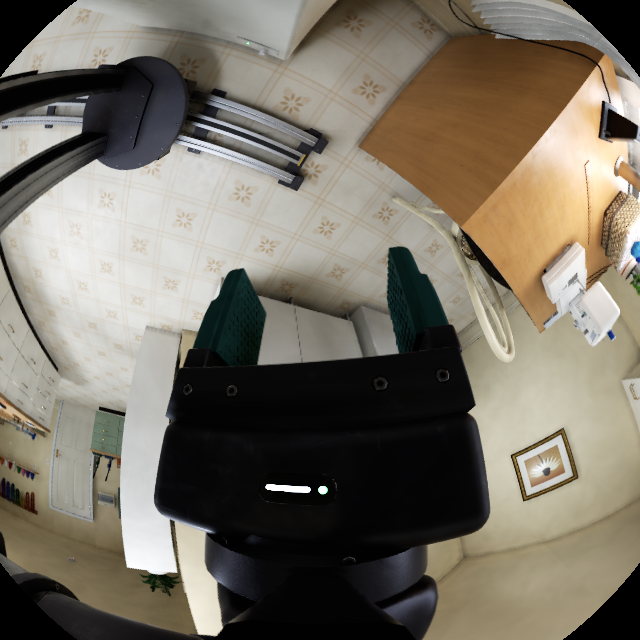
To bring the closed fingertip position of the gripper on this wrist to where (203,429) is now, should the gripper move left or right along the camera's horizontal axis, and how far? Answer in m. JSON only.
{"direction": "left", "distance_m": 0.034}

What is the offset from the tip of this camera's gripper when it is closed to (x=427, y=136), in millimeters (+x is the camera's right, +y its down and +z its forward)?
(322, -529, 398)

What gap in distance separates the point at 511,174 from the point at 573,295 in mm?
819

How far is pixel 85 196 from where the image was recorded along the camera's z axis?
70.2cm

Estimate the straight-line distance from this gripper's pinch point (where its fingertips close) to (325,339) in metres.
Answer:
1.35

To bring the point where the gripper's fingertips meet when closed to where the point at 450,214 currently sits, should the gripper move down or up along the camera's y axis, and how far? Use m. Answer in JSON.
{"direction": "up", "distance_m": 0.213}

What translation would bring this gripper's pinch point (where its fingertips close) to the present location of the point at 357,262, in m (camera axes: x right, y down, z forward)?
(0.230, -0.332, 1.312)

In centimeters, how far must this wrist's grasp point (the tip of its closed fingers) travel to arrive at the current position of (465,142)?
62.5

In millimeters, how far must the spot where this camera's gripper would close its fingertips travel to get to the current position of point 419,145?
725

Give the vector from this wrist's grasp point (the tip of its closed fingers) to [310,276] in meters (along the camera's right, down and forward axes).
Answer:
(-0.058, -0.248, 1.341)

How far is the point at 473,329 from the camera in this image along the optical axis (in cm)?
227.1

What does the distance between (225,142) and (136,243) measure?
29.04 inches

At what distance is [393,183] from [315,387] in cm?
127.2

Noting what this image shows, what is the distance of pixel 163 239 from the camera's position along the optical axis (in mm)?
1058

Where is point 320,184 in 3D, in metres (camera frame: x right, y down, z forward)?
(0.002, -0.638, 1.019)

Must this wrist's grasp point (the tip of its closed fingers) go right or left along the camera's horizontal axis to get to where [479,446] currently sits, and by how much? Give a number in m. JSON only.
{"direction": "right", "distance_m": 0.040}

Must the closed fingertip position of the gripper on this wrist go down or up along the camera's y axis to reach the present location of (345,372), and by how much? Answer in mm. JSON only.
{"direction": "down", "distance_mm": 34}

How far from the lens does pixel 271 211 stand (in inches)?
42.90

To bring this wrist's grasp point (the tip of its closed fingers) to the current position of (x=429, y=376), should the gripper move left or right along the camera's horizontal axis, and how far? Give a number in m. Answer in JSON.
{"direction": "right", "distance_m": 0.030}

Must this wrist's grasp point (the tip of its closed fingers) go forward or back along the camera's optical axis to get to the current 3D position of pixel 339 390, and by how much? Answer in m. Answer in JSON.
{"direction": "back", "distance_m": 0.067}
